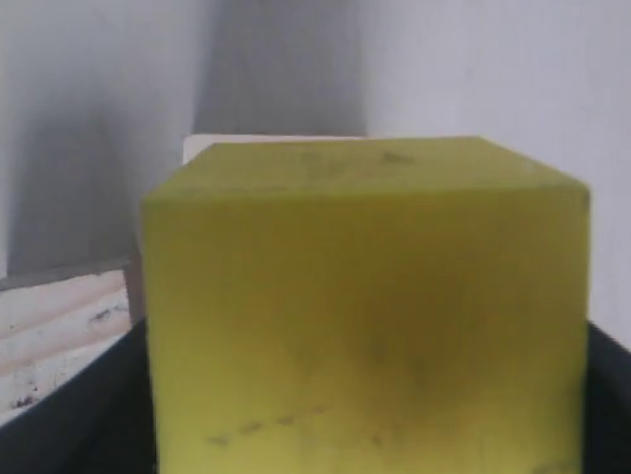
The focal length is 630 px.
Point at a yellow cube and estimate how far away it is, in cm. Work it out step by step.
Position in the image: (367, 305)
Edge pixels: (147, 318), (585, 318)
Apparent size = 585 - 147 = 438 px
Actual size ≈ 5.6 cm
Depth = focal length × actual size / apparent size = 630 × 5.6 / 438 = 8.1 cm
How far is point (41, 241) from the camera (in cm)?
25.2
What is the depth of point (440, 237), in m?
0.079
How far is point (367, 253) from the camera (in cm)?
7.8
